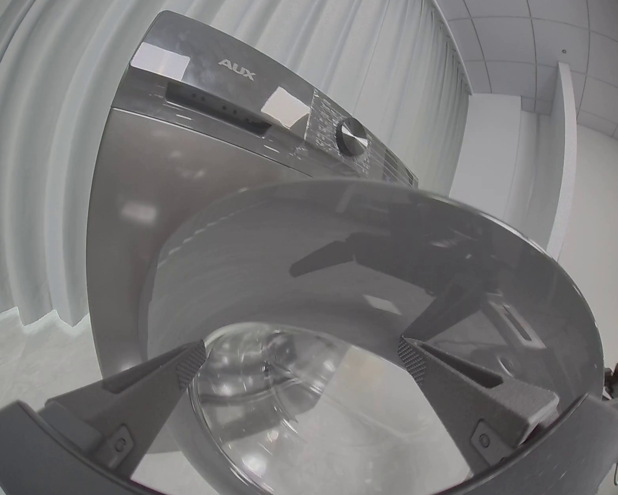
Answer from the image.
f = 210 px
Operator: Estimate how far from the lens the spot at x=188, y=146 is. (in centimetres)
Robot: Approx. 17.6cm.
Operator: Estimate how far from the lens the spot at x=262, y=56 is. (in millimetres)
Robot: Approx. 179mm.
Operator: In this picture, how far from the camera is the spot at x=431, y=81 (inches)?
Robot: Approx. 48.9in.
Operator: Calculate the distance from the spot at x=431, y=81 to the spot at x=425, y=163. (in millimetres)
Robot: Approx. 715mm.
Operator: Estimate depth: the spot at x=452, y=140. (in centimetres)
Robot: Approx. 179.6cm.
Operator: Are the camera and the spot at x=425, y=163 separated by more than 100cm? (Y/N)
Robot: Y.
